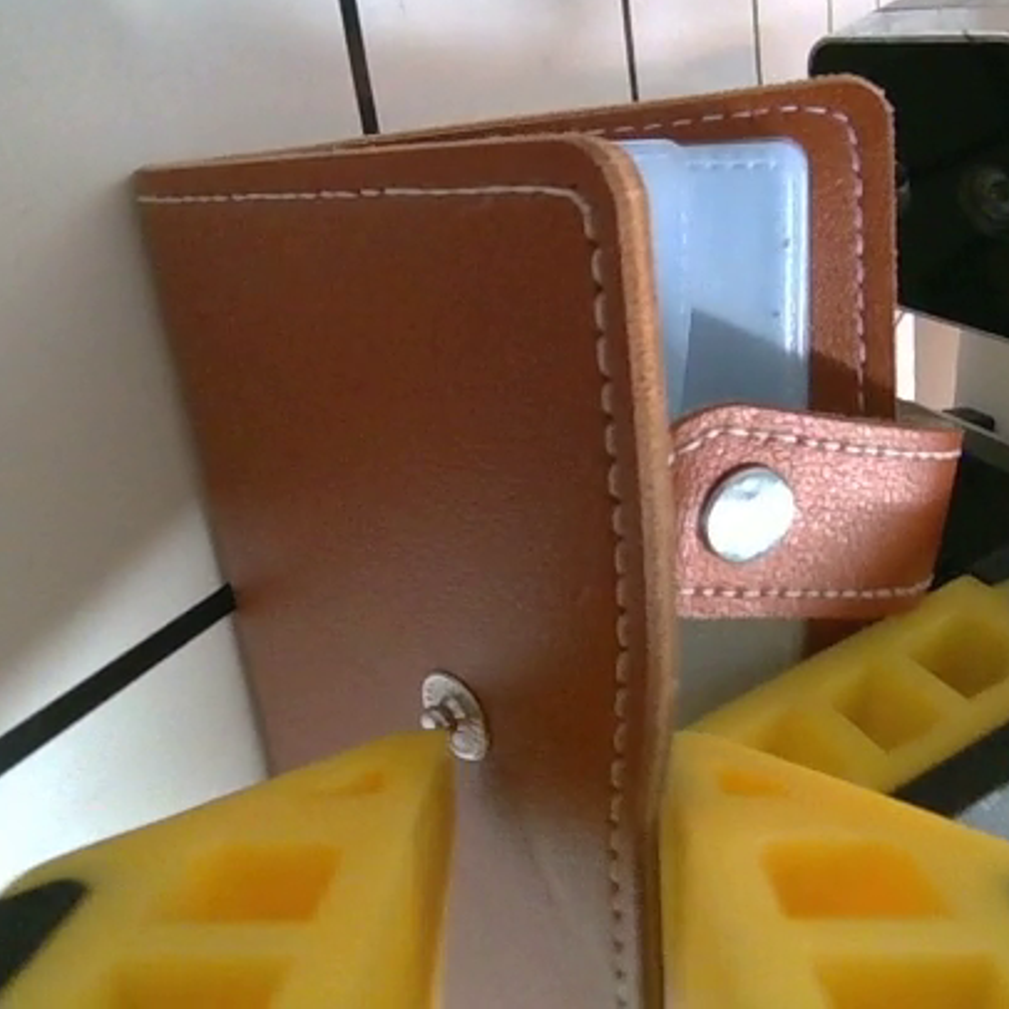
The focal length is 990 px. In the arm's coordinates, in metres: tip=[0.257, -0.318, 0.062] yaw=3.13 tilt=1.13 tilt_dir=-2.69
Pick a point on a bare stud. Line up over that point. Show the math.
Bare stud: at (456, 716)
Where the gripper would land: (163, 691)
Error right in the image ≈ -0.004 m
Error up in the image ≈ 0.005 m, after correcting for the viewing angle (in raw pixels, the point is below the landing spot)
Image right, in the arm's axes = (cos(yaw), sin(yaw)) = (cos(3.13), sin(3.13)) = (-1.000, 0.012)
Image up, in the arm's axes = (-sin(yaw), cos(yaw)) = (-0.012, -1.000)
Move = error right * image right + error up * image up = -0.004 * (-1.000, 0.012) + 0.005 * (-0.012, -1.000) = (0.004, -0.005) m
Target = tip + move = (0.257, -0.318) + (0.004, -0.005) = (0.261, -0.323) m
Distance to move = sqrt(0.004^2 + (-0.005)^2) = 0.006 m
Lined up already (within 0.02 m)? 0.006 < 0.02, so yes
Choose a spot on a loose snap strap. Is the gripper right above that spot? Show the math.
Loose snap strap: at (794, 510)
Where the gripper would land: (163, 691)
Error right in the image ≈ 0.012 m
Error up in the image ≈ 0.025 m
Image right, in the arm's axes = (cos(yaw), sin(yaw)) = (cos(3.13), sin(3.13)) = (-1.000, 0.012)
Image up, in the arm's axes = (-sin(yaw), cos(yaw)) = (-0.012, -1.000)
Move = error right * image right + error up * image up = 0.012 * (-1.000, 0.012) + 0.025 * (-0.012, -1.000) = (-0.012, -0.025) m
Target = tip + move = (0.257, -0.318) + (-0.012, -0.025) = (0.245, -0.343) m
Distance to move = sqrt((-0.012)^2 + (-0.025)^2) = 0.028 m
Lined up (within 0.02 m)? 0.028 >= 0.02, so no
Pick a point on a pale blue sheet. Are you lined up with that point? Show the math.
Pale blue sheet: at (746, 277)
Where the gripper would land: (163, 691)
Error right in the image ≈ 0.009 m
Error up in the image ≈ 0.047 m
Image right, in the arm's axes = (cos(yaw), sin(yaw)) = (cos(3.13), sin(3.13)) = (-1.000, 0.012)
Image up, in the arm's axes = (-sin(yaw), cos(yaw)) = (-0.012, -1.000)
Move = error right * image right + error up * image up = 0.009 * (-1.000, 0.012) + 0.047 * (-0.012, -1.000) = (-0.010, -0.047) m
Target = tip + move = (0.257, -0.318) + (-0.010, -0.047) = (0.247, -0.365) m
Distance to move = sqrt((-0.010)^2 + (-0.047)^2) = 0.048 m
Lined up (within 0.02 m)? 0.048 >= 0.02, so no
